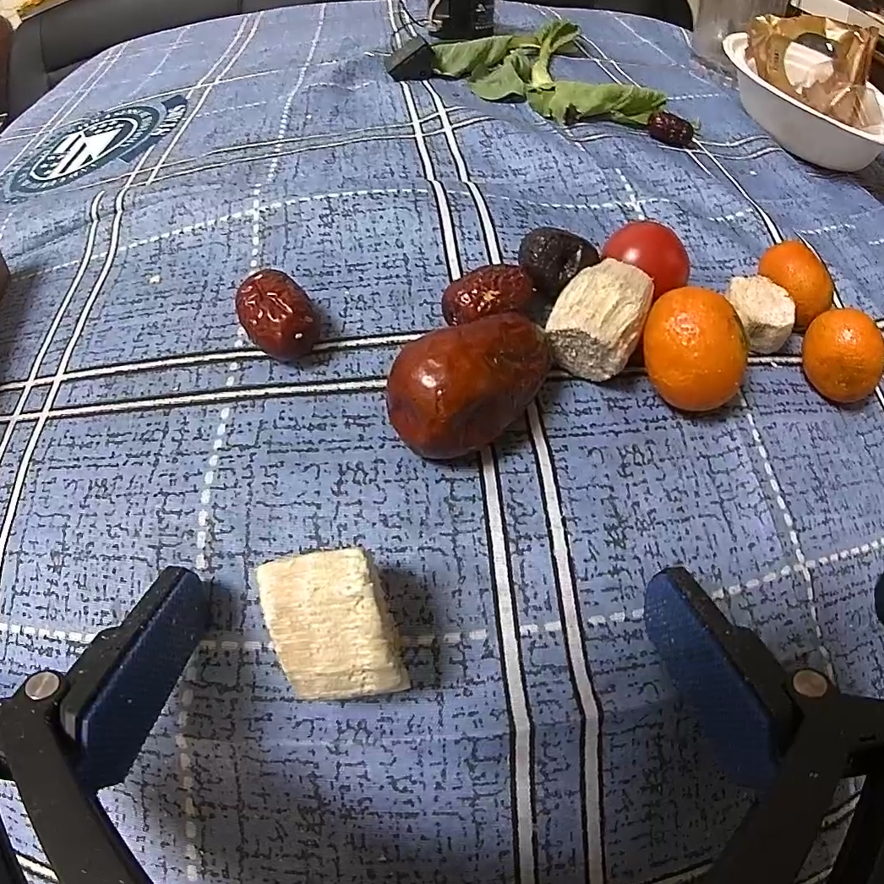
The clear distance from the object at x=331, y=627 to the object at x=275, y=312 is 69 mm.
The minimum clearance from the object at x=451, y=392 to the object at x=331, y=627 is 33 mm.
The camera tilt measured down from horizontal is 59°.
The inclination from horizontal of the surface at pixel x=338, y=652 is 21°.
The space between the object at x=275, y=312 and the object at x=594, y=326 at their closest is 64 mm.
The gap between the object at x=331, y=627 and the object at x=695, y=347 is 88 mm.
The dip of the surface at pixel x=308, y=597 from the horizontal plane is 5°.
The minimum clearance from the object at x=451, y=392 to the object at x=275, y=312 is 33 mm.
